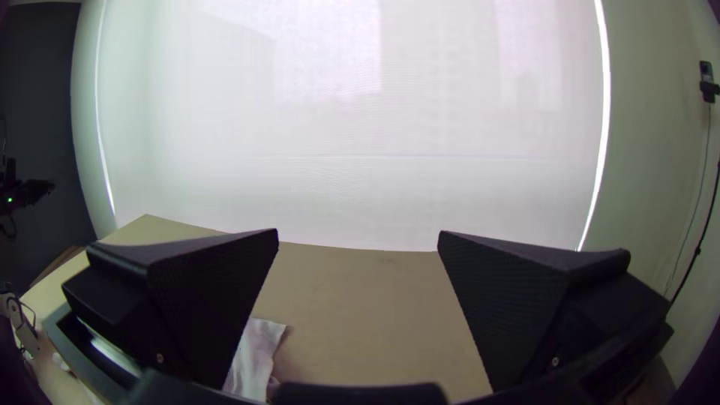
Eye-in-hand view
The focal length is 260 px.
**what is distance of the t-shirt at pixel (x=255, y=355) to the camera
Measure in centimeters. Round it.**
Approx. 28 centimeters.

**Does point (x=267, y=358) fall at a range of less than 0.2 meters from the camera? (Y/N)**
N.

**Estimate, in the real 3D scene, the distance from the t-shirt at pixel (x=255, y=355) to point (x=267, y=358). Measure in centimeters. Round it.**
Approx. 2 centimeters.

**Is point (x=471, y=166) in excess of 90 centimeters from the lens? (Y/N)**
N.

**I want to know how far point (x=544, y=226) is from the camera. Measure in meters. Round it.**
Approx. 0.53 meters.

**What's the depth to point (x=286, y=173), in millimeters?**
Approx. 597 millimeters.

